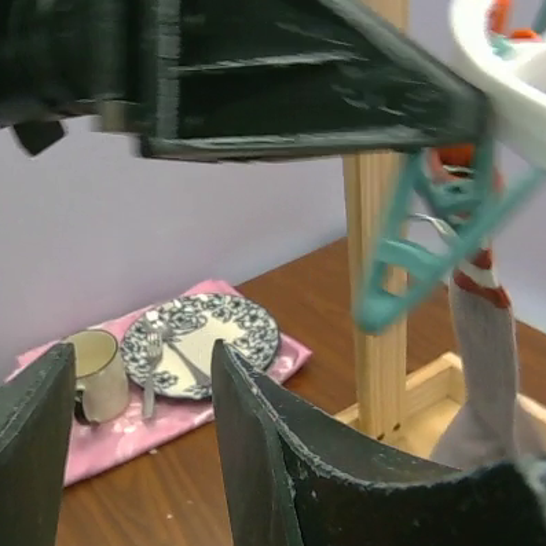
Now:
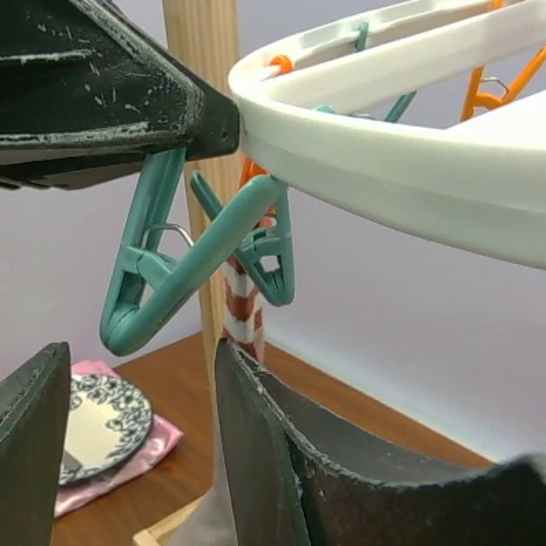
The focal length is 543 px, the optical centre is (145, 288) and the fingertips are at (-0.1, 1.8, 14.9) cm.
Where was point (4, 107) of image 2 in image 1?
[246, 105]
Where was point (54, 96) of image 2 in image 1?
[303, 96]
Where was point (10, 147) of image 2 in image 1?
[270, 149]
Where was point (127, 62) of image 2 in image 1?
[386, 66]
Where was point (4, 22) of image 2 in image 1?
[246, 22]
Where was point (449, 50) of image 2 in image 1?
out of view
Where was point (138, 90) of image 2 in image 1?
[399, 93]
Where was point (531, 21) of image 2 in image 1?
out of view
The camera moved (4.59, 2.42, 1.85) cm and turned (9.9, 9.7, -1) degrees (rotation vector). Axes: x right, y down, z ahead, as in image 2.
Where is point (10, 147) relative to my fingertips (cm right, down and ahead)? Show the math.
Match in image 1: (270, 149)
Lens distortion: small
Without the rotation = (270, 149) rotated by (-9.9, -9.7, 1) degrees = (175, 249)
Parallax in x = 175 - 10 = 165 px
Pixels from centre = 175 - 145 = 30 px
Depth = (focal length × move right - pixels from centre × move ahead) / parallax = (543 × 4.59 - 30 × 1.85) / 165 = (2492.37 - 55.5) / 165 = 2436.87 / 165 = 14.8 cm
Right of the camera = (x - centre x) × depth / focal length = (10 - 145) × 14.8 / 543 = -3.7 cm
Down from the camera = (y - centre y) × depth / focal length = (147 - 288) × 14.8 / 543 = -3.8 cm
From the fingertips = (right, down, depth) - fingertips = (-3.7, -3.8, 14.8) - (-0.1, 1.8, 14.9) = (-3.6, -5.6, -0.1) cm
Between the fingers? no
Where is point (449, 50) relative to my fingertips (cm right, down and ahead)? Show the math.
Match in image 1: out of view, so can't triangulate
Estimated depth ≈ 16.8 cm
Right of the camera ≈ 9.5 cm
Down from the camera ≈ -7.5 cm
From the fingertips = (right, down, depth) - fingertips = (9.5, -7.5, 16.8) - (-0.1, 1.8, 14.9) = (9.6, -9.3, 1.9) cm
Between the fingers? no
